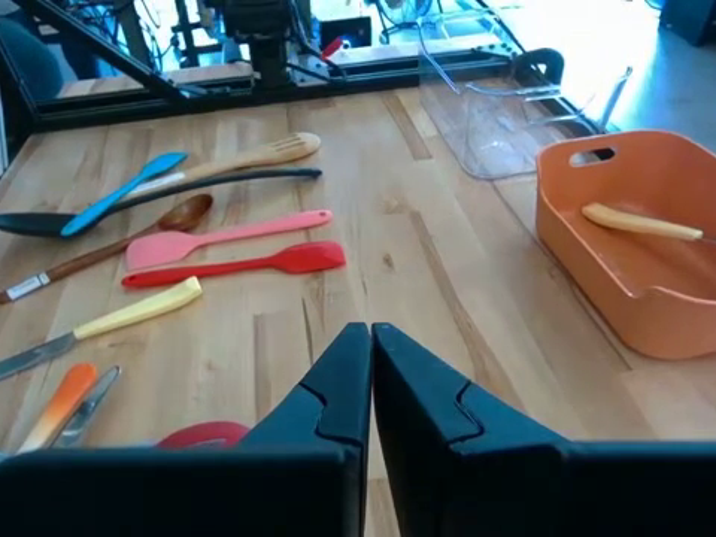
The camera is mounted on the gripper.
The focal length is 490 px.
Looking at the red spatula near (x=240, y=266) and the black ladle near (x=206, y=182), the one further back is the black ladle.
Checking the pale-handled knife near (x=692, y=236) against the pink spatula near (x=231, y=234), the farther from the camera turns out to be the pink spatula.
Comparing the surface at (x=376, y=358) with the surface at (x=691, y=66), the object at greater depth is the surface at (x=691, y=66).
From the viewpoint of this photo, the surface at (x=428, y=133) is 630 millimetres away.
